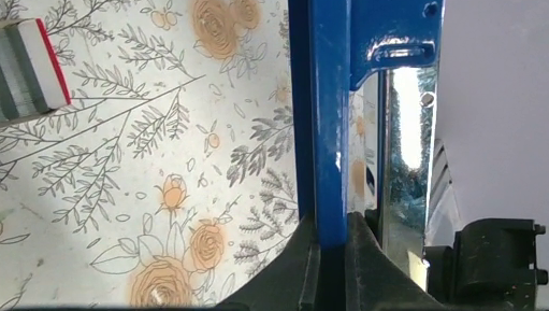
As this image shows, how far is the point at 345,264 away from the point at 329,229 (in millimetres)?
12

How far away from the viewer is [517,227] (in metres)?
0.395

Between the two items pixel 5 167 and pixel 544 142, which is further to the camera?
pixel 544 142

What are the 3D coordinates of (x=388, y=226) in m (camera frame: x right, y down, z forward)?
(0.031, 0.019, 0.123)

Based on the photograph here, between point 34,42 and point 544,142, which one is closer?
point 34,42

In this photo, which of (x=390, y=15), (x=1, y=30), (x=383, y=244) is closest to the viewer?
(x=390, y=15)

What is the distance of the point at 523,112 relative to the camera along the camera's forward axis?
635mm

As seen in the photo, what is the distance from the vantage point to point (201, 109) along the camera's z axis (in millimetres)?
293

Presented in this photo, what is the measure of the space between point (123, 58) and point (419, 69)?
18.9 centimetres

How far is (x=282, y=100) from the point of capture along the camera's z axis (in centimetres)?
36.6

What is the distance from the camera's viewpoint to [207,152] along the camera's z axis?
29.2cm

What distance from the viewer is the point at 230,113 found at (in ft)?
1.027

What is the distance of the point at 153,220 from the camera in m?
0.252

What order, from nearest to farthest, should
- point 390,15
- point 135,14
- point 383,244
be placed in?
1. point 390,15
2. point 383,244
3. point 135,14

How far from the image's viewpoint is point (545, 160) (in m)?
0.643

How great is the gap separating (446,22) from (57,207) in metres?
0.592

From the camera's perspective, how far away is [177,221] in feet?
0.869

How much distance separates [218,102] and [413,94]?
0.214m

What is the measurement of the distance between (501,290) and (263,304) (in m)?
0.364

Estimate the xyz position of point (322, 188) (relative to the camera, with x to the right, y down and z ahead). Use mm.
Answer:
(11, 8, 105)

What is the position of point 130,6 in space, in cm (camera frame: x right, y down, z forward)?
(-7.5, -7.9, 26.0)

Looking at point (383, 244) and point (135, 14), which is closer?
point (383, 244)

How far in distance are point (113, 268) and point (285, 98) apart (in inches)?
7.53
